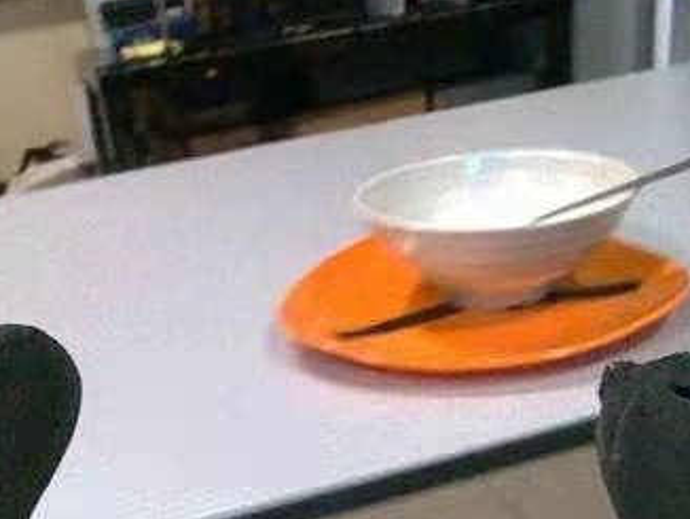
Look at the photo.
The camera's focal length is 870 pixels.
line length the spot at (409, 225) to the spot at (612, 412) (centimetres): 34.9
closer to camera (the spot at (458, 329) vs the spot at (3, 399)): spot at (3, 399)
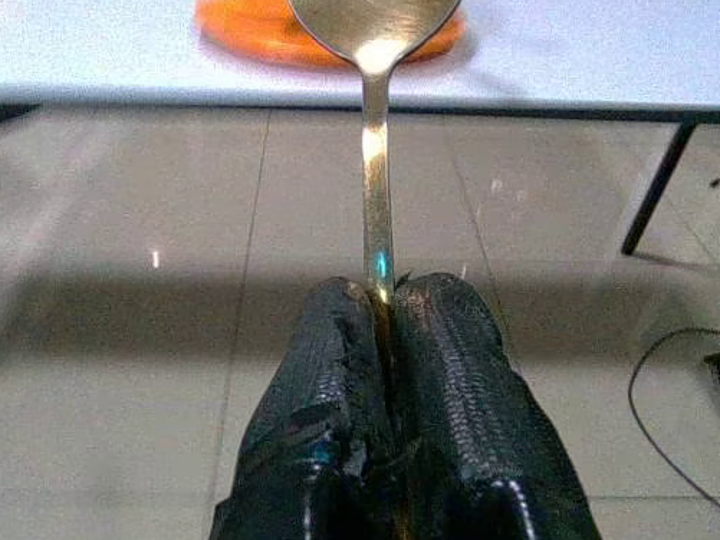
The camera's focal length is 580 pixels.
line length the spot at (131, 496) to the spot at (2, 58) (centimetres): 65.9
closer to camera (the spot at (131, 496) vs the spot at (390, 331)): spot at (390, 331)
